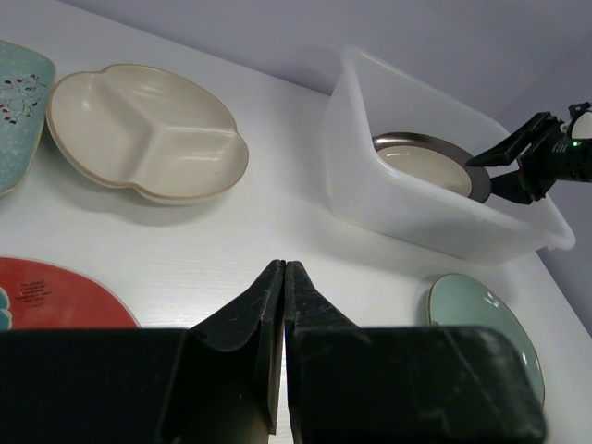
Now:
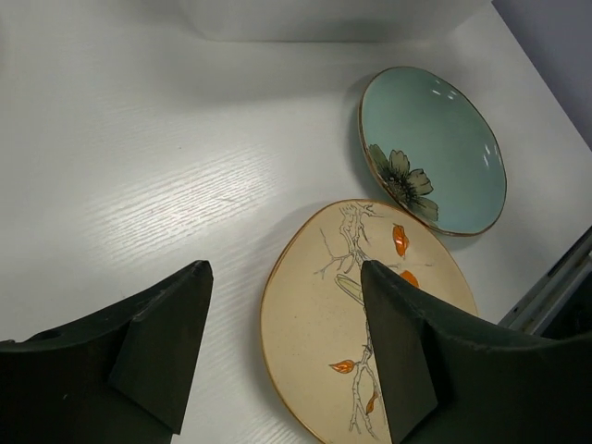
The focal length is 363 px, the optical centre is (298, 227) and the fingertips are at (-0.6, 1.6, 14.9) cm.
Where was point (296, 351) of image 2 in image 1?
out of view
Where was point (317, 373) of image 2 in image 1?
out of view
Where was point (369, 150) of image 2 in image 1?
[432, 323]
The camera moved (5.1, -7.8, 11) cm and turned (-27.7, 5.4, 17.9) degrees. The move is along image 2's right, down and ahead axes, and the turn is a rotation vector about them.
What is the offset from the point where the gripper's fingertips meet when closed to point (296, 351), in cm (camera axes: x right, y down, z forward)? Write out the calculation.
Match in image 1: out of view, so can't triangulate
Depth by eye ≈ 25.7 cm
Right of the camera = (x - centre x) × depth / focal length = (296 - 298) × 25.7 / 363 = -0.1 cm
Down from the camera = (y - centre y) × depth / focal length = (351 - 227) × 25.7 / 363 = 8.8 cm
Offset = (right, down, depth) - fingertips = (-0.1, 8.8, 25.7) - (-0.6, 1.6, 14.9) = (0.5, 7.2, 10.8) cm
Between the fingers? no
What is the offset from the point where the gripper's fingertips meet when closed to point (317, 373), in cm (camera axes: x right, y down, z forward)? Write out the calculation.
Match in image 1: out of view, so can't triangulate
Depth by eye ≈ 25.9 cm
Right of the camera = (x - centre x) × depth / focal length = (317 - 298) × 25.9 / 363 = 1.4 cm
Down from the camera = (y - centre y) × depth / focal length = (373 - 227) × 25.9 / 363 = 10.4 cm
Offset = (right, down, depth) - fingertips = (1.4, 10.4, 25.9) - (-0.6, 1.6, 14.9) = (2.0, 8.8, 11.0) cm
Between the fingers? no
